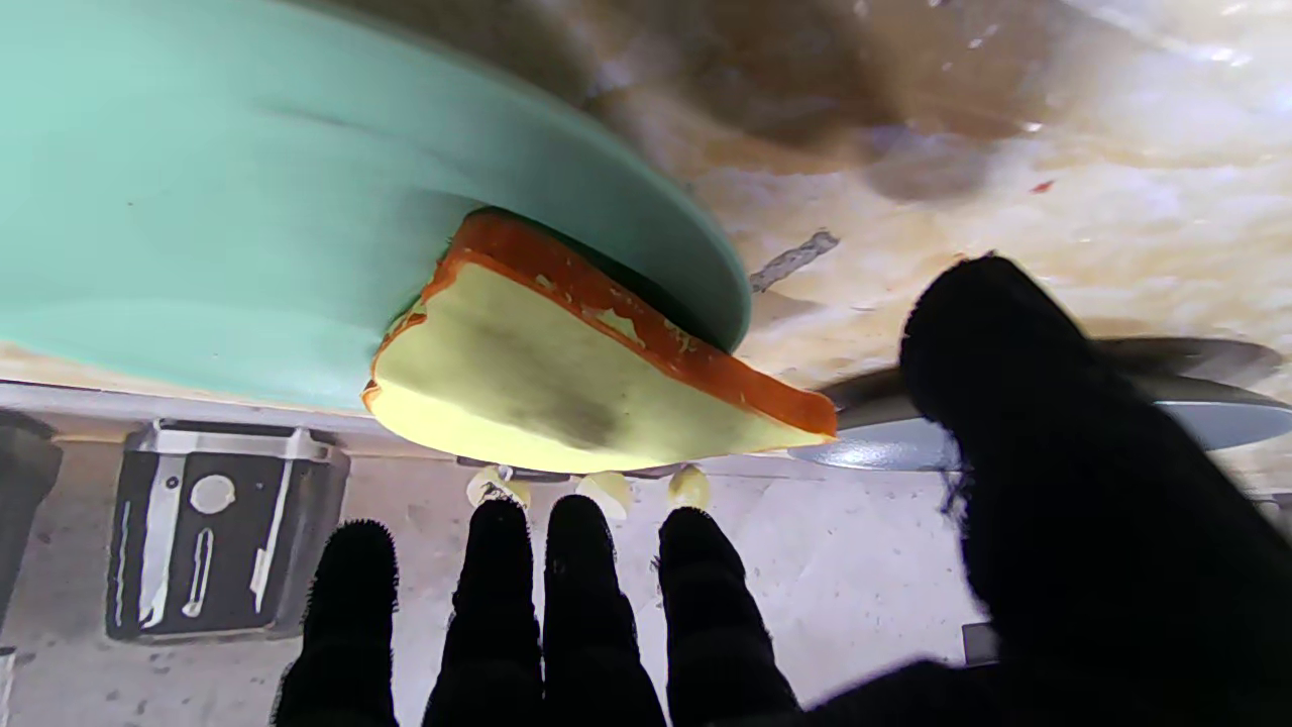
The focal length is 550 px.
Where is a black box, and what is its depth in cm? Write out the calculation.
Position in the image: (223, 532)
Edges: (219, 638), (237, 424)
Size in the image = √((237 - 219)² + (638 - 424)²) = 215 px
Real size ≈ 11.3 cm
Depth = focal length · real size / size in the image = 550 · 11.3 / 215 = 28.9 cm
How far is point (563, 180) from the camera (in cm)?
9.0
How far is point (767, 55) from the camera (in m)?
0.077
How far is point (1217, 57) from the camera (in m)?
0.075
